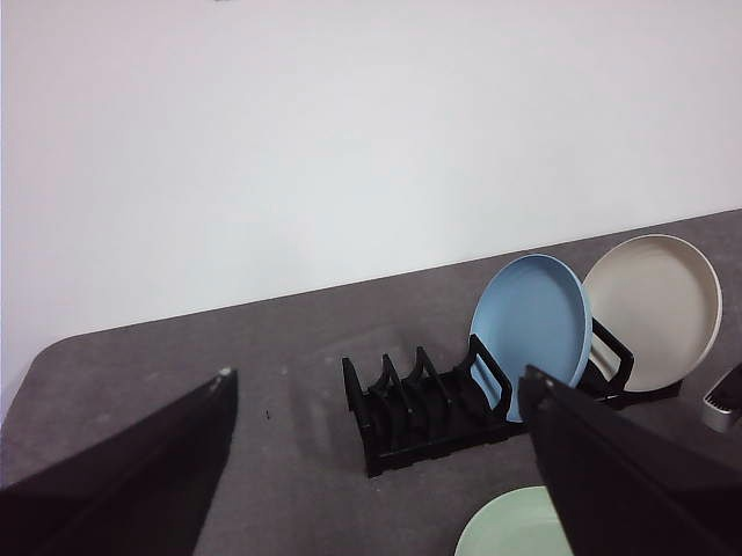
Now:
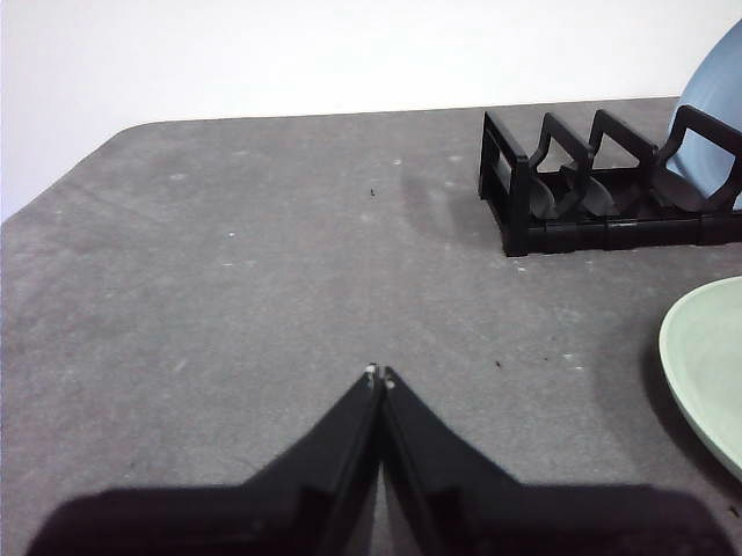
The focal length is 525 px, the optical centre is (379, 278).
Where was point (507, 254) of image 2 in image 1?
[369, 475]
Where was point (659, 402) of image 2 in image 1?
out of view
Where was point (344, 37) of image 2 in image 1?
[227, 253]
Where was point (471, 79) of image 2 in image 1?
[334, 265]
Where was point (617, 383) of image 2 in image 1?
out of view
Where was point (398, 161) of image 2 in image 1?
[285, 370]
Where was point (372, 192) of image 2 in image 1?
[267, 415]
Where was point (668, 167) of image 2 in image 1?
[472, 368]
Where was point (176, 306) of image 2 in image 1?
out of view
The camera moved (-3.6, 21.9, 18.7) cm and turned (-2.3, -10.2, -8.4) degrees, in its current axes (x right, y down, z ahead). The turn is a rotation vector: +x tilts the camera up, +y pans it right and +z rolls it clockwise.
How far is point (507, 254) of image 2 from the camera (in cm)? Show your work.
Match in image 1: (369, 475)
Lens distortion: small
Without the rotation = (369, 475) rotated by (2.3, 10.2, 8.4) degrees = (435, 456)
Disparity in y = 456 - 254 = 202 px
Pixels from centre = 456 - 278 = 178 px
Depth = (focal length * move down - pixels from centre * move ahead) / disparity = (525 * 21.9 - 178 * 18.7) / 202 = (11497.5 - 3328.6) / 202 = 8168.9 / 202 = 40.4 cm
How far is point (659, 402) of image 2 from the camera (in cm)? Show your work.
Match in image 1: out of view, so can't triangulate
Estimated depth ≈ 27.6 cm
